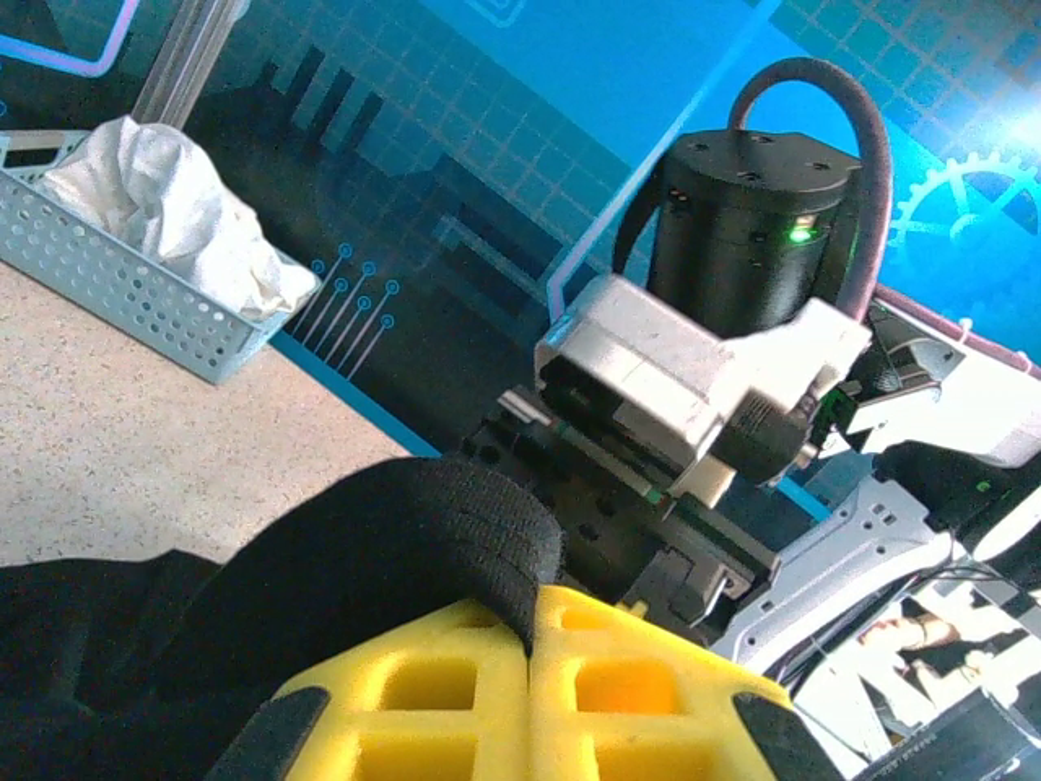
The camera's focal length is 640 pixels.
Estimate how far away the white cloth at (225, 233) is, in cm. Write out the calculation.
Physical span: about 28.0 cm
Edge pixels: (82, 144), (314, 289)
Apparent span = sqrt((314 - 82)^2 + (289 - 144)^2) = 274 px
Distance = focal length * physical span / apparent span = 640 * 28.0 / 274 = 65.4 cm
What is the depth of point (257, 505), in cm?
52.8
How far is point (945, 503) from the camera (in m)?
0.425
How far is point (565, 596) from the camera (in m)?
0.085
